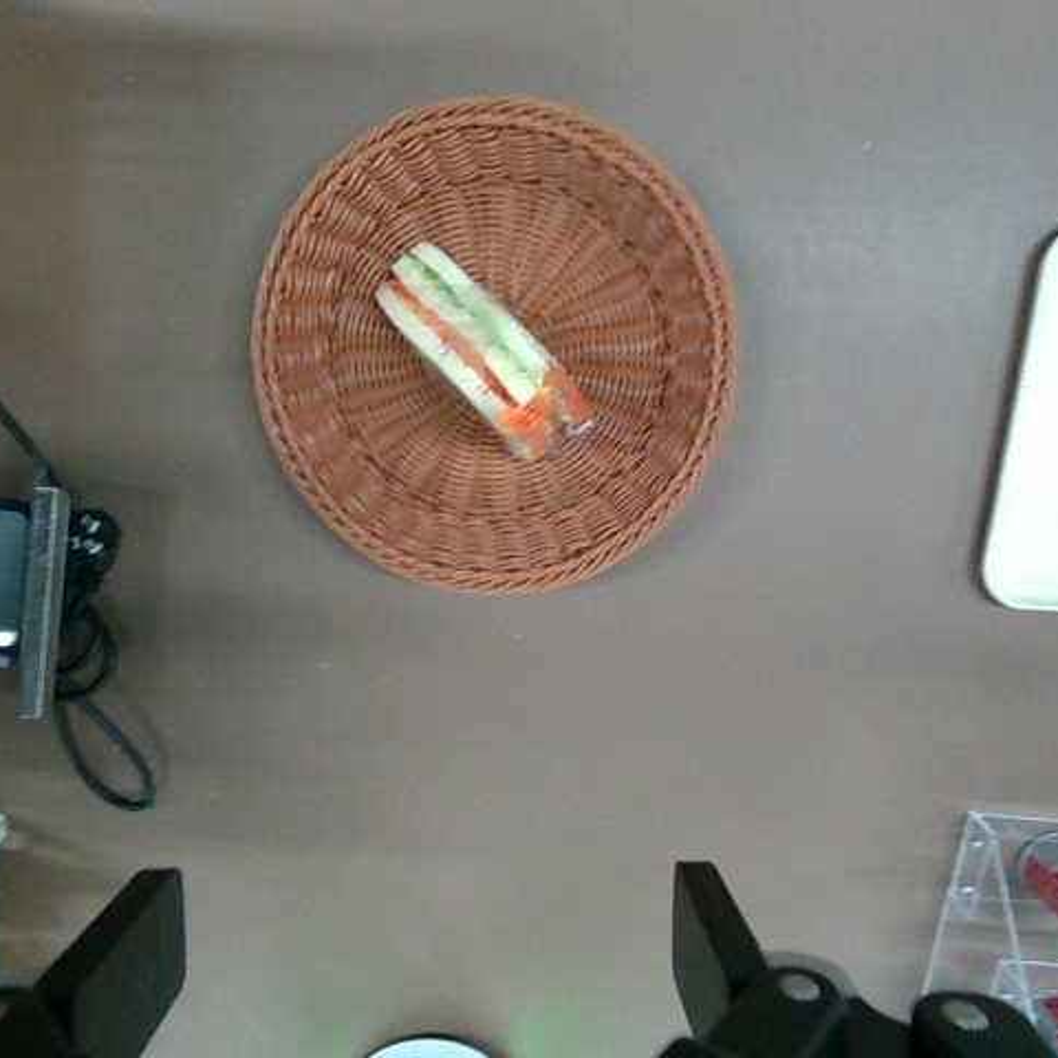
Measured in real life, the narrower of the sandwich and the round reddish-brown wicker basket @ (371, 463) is the sandwich.
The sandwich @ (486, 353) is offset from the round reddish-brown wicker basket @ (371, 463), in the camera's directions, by 8.4 cm to the right, 5.0 cm up and 10.8 cm back.
